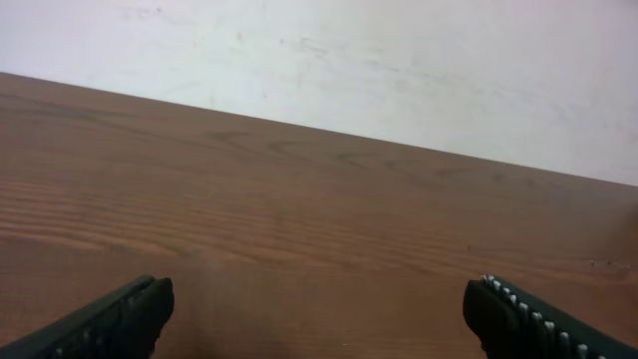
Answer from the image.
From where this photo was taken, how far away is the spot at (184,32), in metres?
Its depth is about 0.493 m.
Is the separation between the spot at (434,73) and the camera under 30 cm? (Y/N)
N.
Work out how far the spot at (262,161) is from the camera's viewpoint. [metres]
About 0.472 m from the camera.
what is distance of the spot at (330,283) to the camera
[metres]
Maybe 0.314 m.
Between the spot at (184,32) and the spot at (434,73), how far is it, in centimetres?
It comes to 42.2 cm.
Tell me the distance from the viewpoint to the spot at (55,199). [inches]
It's roughly 12.4 in from the lens.
